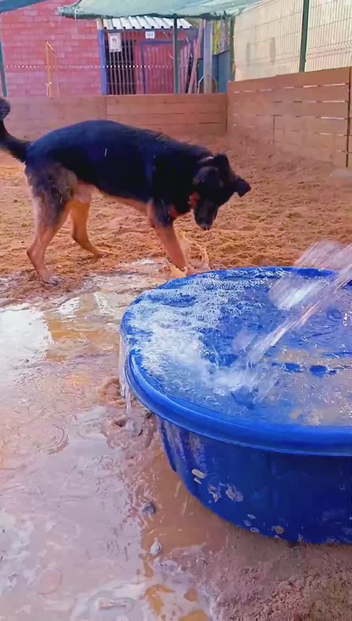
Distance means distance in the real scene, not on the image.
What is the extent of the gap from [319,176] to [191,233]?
107 inches

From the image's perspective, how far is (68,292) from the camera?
4.14 meters

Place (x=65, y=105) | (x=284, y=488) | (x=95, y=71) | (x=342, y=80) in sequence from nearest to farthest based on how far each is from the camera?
(x=284, y=488)
(x=342, y=80)
(x=65, y=105)
(x=95, y=71)

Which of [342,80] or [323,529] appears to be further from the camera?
[342,80]

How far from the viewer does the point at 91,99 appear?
440 inches

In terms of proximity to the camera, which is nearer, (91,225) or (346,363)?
(346,363)

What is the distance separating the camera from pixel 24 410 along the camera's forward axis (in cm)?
268

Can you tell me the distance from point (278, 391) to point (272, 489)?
321 millimetres

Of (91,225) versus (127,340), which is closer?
(127,340)

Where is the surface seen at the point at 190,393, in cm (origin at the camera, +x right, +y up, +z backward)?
(5, -27, -184)

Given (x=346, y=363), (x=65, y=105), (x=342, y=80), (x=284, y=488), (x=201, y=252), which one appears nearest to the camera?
(x=284, y=488)

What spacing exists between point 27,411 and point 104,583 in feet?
3.65

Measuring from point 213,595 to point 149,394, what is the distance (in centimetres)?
63

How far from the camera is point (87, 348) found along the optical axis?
3283 mm

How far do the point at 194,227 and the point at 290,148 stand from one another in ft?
12.2

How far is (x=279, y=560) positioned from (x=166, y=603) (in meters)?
0.38

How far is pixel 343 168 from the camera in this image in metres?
7.20

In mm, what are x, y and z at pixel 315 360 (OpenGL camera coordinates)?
(506, -182, -2053)

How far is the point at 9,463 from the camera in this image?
2.30 m

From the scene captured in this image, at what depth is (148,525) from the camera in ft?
6.43

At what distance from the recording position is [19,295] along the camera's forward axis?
410cm

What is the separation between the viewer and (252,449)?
62.5 inches

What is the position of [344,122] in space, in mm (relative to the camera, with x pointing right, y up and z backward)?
(2107, 2351, -7090)
